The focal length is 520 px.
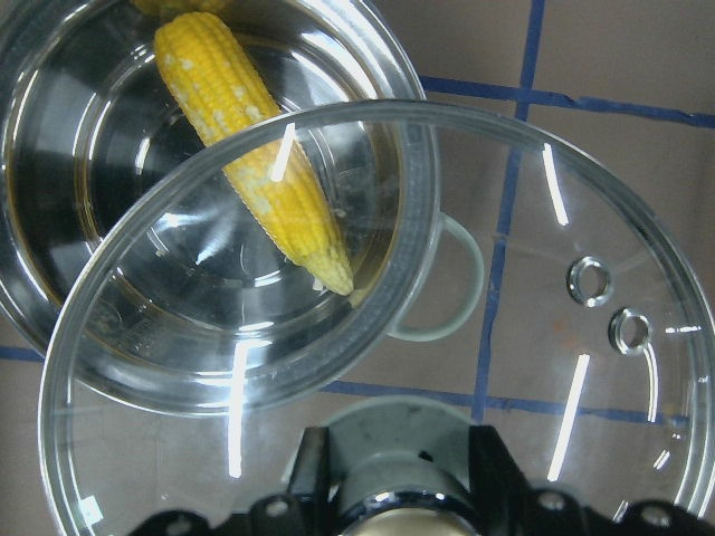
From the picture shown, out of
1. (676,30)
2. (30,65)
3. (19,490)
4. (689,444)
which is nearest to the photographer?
(689,444)

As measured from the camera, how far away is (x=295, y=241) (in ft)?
0.990

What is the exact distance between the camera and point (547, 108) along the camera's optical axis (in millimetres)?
384

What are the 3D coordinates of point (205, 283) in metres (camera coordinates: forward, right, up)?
(0.338, -0.101, -0.010)

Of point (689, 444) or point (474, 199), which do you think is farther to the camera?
point (474, 199)

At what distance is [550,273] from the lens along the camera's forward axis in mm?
401

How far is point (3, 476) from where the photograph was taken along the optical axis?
0.408 meters

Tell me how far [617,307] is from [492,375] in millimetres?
111

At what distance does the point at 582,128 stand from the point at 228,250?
273mm

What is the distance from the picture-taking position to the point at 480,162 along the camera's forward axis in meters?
0.388

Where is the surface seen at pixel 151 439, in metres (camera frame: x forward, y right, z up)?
(0.346, -0.139, -0.114)

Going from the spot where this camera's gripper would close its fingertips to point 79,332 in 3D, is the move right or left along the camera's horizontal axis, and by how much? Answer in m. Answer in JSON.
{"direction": "left", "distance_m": 0.107}

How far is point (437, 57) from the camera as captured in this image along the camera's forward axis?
377 millimetres

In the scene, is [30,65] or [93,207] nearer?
[30,65]

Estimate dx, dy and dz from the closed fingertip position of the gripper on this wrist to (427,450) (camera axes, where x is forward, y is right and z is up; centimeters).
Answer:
(-1.7, 0.7, 0.8)

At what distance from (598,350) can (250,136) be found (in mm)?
344

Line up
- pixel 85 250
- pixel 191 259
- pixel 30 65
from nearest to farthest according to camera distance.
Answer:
pixel 30 65
pixel 85 250
pixel 191 259

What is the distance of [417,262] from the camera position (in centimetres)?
27.3

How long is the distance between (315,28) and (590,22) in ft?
0.735

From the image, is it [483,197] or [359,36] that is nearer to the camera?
[359,36]

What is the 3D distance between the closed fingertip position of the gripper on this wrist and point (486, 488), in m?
0.033

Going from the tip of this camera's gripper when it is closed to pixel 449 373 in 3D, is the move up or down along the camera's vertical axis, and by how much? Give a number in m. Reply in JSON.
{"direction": "down", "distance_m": 0.025}

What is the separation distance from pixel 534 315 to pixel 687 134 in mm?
177

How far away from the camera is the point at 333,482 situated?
13.8 cm

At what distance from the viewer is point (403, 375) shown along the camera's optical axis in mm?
407

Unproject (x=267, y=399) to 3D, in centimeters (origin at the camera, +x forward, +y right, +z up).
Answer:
(27.8, -4.9, -7.0)

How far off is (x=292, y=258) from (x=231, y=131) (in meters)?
0.080
